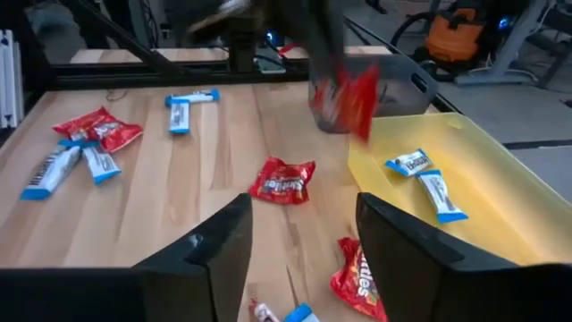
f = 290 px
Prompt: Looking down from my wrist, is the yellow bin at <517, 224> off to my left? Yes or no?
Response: No.

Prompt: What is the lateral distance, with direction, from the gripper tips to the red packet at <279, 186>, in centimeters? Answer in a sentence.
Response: I need to move sideways to line up with the red packet at <279, 186>, and the move is 1.8 centimeters left.

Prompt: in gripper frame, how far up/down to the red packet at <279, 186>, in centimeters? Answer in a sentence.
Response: The gripper's vertical error to the red packet at <279, 186>, expressed in its own frame, is 10.8 centimeters down.

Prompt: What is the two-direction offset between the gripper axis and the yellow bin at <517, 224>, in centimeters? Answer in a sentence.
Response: To center the yellow bin at <517, 224> on the tool axis, the gripper moves 28.1 centimeters right and 14.8 centimeters down.

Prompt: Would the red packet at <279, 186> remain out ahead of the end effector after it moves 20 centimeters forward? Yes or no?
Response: Yes.

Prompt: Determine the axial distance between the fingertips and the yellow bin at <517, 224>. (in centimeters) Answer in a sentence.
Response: Only counting the approach direction, the yellow bin at <517, 224> is forward of the fingertip plane by 21.4 centimeters.

